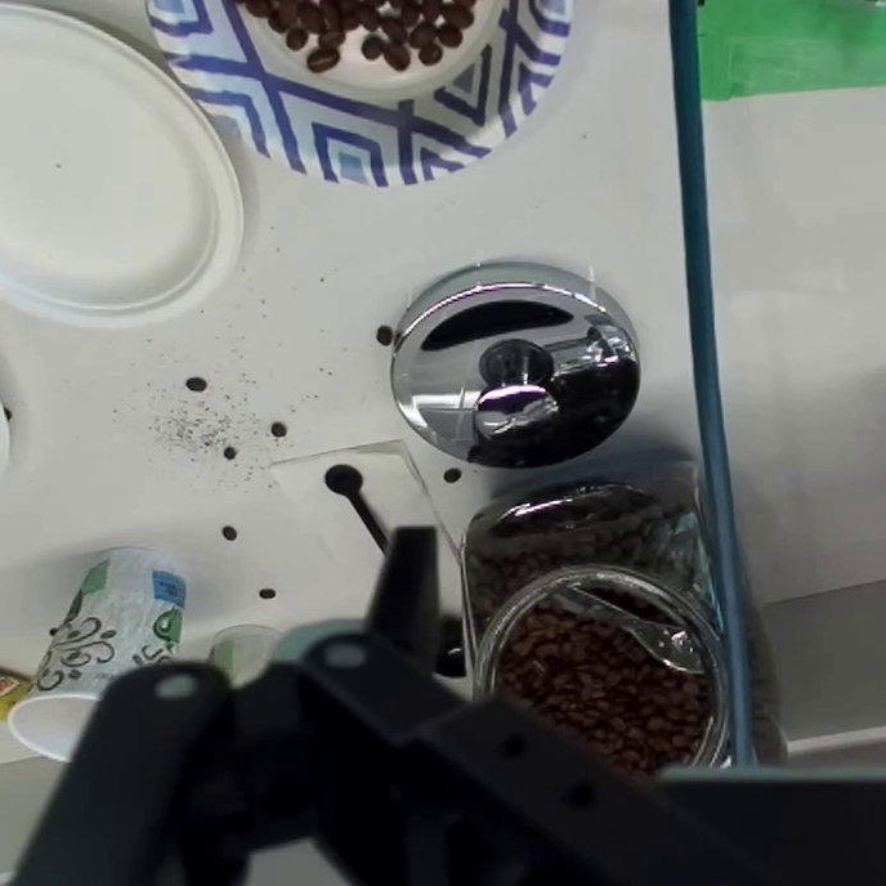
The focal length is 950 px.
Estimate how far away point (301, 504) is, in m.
0.572
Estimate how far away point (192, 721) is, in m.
0.102
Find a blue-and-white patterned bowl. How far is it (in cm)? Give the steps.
Position in the image: (385, 130)
Opposite edges: (188, 93), (542, 93)
Span in the image = 542 - 188 = 354 px
True span ≈ 13.0 cm
Distance from the camera = focal length · true span / span in the image = 950 · 13.0 / 354 = 34.9 cm
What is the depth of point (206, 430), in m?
0.526
